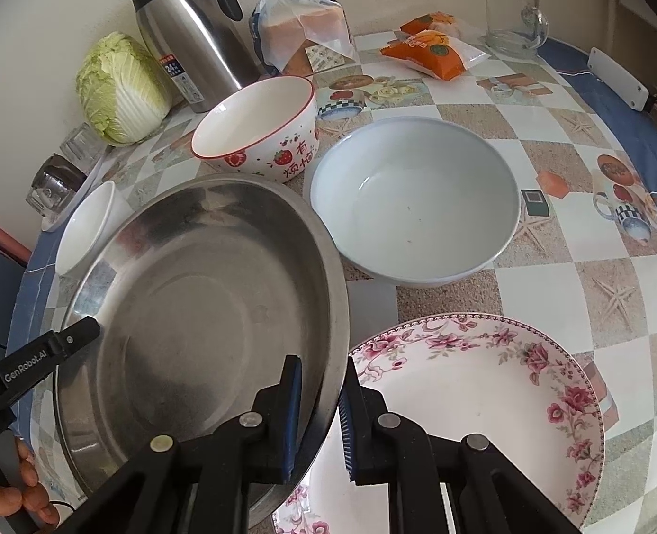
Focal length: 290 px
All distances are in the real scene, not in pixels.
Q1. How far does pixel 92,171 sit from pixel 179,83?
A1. 28.0cm

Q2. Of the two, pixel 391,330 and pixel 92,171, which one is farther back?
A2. pixel 92,171

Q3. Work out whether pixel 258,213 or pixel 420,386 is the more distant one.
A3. pixel 258,213

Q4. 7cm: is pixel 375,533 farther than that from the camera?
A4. yes

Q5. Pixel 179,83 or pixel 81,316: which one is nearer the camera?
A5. pixel 81,316

